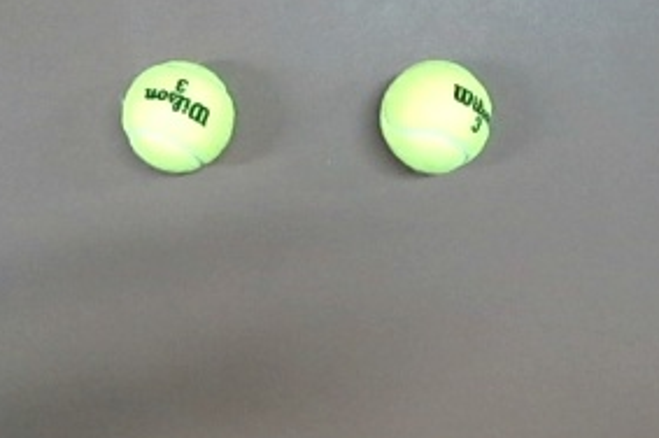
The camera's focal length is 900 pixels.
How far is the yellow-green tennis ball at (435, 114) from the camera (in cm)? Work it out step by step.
Actual size ≈ 6.7 cm
Edges: (435, 61), (435, 173)
Size in pixels = 173 − 61 = 112 px
Depth = focal length × actual size ÷ size in pixels = 900 × 6.7 ÷ 112 = 53.8 cm
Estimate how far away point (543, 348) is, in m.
0.61
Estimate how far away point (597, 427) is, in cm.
62.5
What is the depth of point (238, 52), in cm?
58.4
